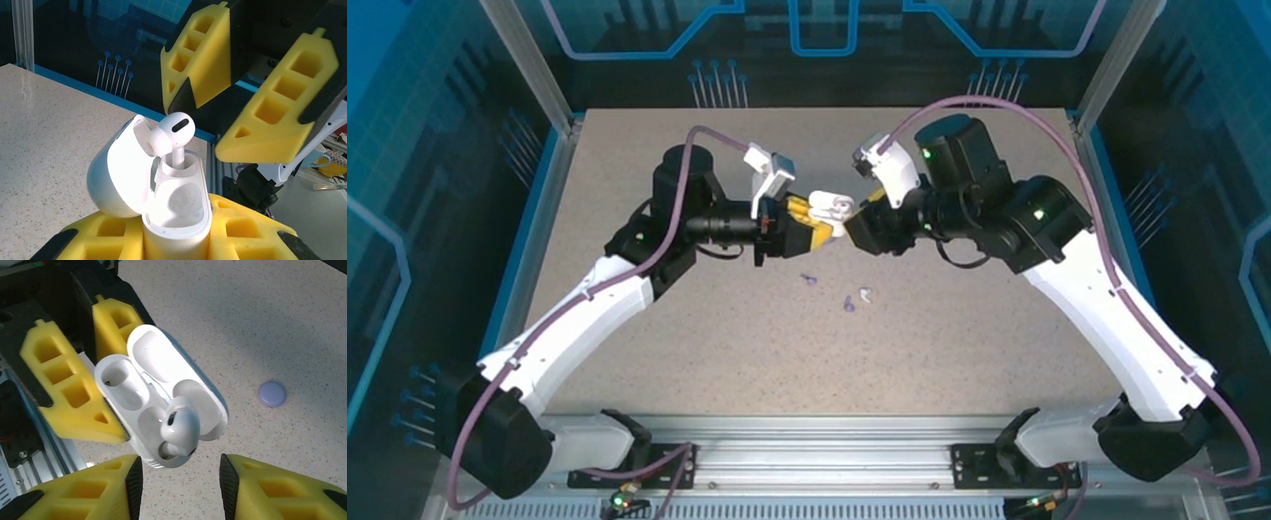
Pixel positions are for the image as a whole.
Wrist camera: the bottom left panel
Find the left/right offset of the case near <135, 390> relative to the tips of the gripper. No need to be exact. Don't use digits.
twenty-one millimetres left
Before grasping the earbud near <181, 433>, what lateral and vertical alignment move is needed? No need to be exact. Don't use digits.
zero millimetres right, eighteen millimetres up
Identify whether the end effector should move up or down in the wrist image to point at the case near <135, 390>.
up
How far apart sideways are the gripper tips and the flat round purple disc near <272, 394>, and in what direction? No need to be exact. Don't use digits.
one hundred seventy-one millimetres right
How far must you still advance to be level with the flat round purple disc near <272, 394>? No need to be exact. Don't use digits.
three hundred four millimetres
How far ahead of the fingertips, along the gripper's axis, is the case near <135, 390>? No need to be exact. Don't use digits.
twenty-nine millimetres
